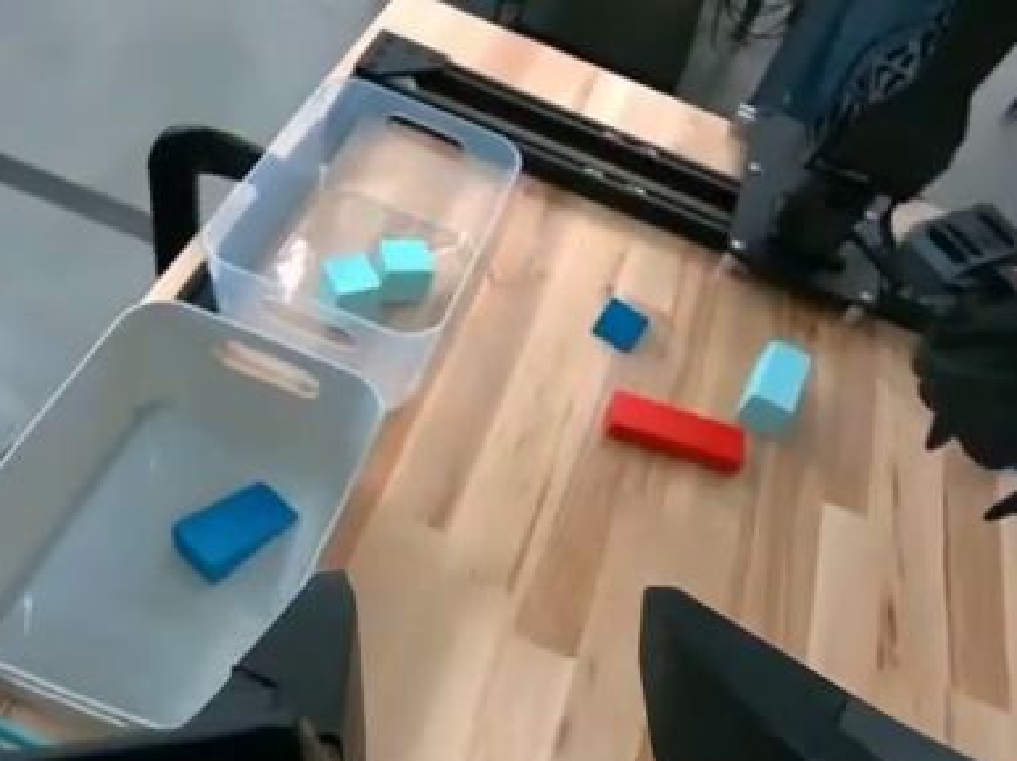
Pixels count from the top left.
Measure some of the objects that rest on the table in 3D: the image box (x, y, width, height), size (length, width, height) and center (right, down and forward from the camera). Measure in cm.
small blue cube: [379, 240, 56, 65]; [3.2, 3.1, 3.1]; [-6.8, -6.7, 57.0] cm

